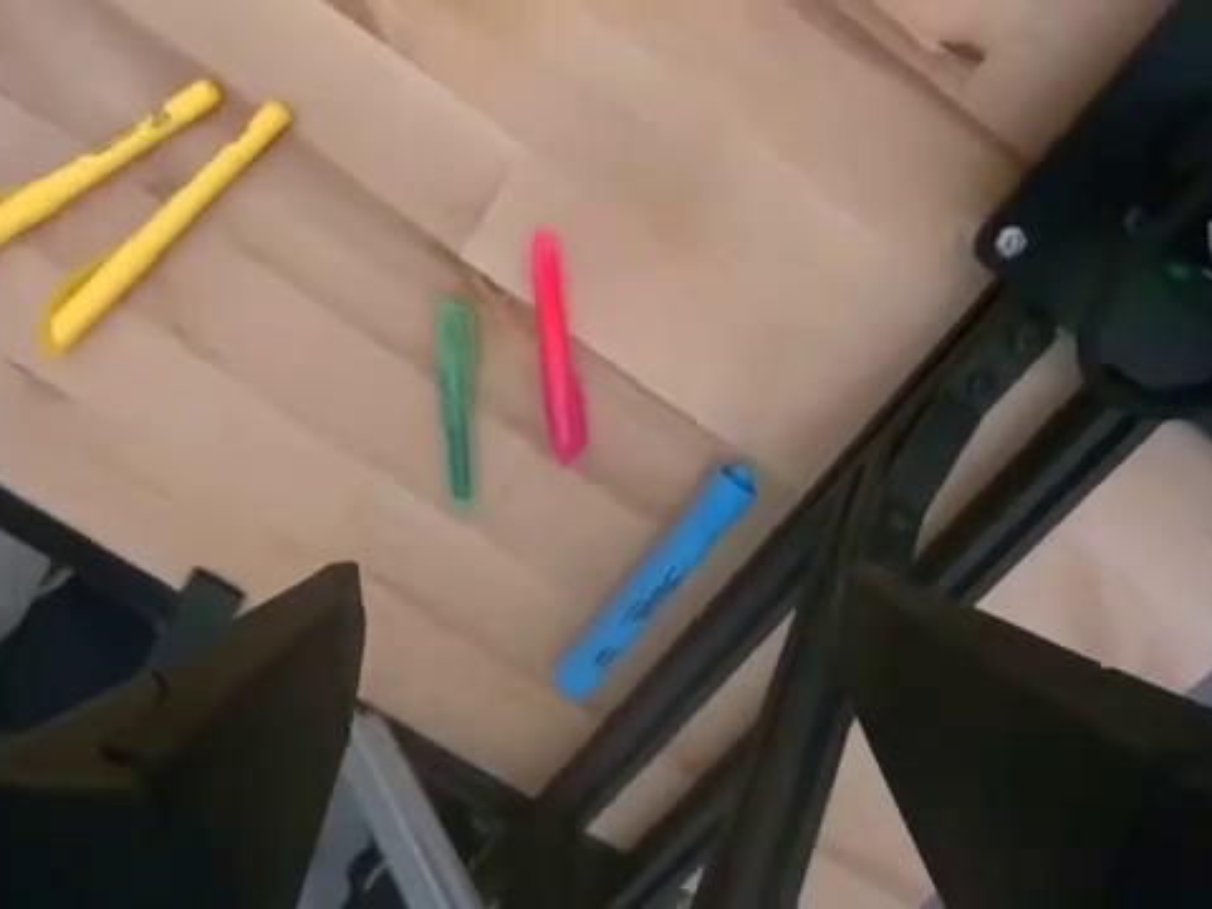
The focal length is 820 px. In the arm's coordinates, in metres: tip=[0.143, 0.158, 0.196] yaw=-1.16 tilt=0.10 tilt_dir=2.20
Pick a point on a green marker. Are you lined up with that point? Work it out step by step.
Green marker: at (460, 400)
Going straight down, the gripper lands at: (611, 302)
Gap right in the picture ≈ -0.057 m
Gap up in the picture ≈ -0.037 m
Picture right, in the arm's axes = (cos(yaw), sin(yaw)) = (cos(-1.16), sin(-1.16)) = (0.399, -0.917)
Picture up, in the arm's axes = (-sin(yaw), cos(yaw)) = (0.917, 0.399)
Move = gap right × picture right + gap up × picture up = -0.057 × (0.399, -0.917) + (-0.037) × (0.917, 0.399) = (-0.057, 0.038) m
Goal = tip + move = (0.143, 0.158) + (-0.057, 0.038) = (0.086, 0.196) m
Distance to move = √((-0.057)² + 0.038²) = 0.069 m
Lined up (within 0.02 m)? 0.069 ≥ 0.02, so no
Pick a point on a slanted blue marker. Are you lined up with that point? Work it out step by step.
Slanted blue marker: at (660, 579)
Going straight down, the gripper lands at: (611, 302)
Gap right in the picture ≈ 0.024 m
Gap up in the picture ≈ -0.107 m
Picture right, in the arm's axes = (cos(yaw), sin(yaw)) = (cos(-1.16), sin(-1.16)) = (0.399, -0.917)
Picture up, in the arm's axes = (-sin(yaw), cos(yaw)) = (0.917, 0.399)
Move = gap right × picture right + gap up × picture up = 0.024 × (0.399, -0.917) + (-0.107) × (0.917, 0.399) = (-0.089, -0.065) m
Goal = tip + move = (0.143, 0.158) + (-0.089, -0.065) = (0.054, 0.093) m
Distance to move = √((-0.089)² + (-0.065)²) = 0.110 m
Lined up (within 0.02 m)? 0.110 ≥ 0.02, so no
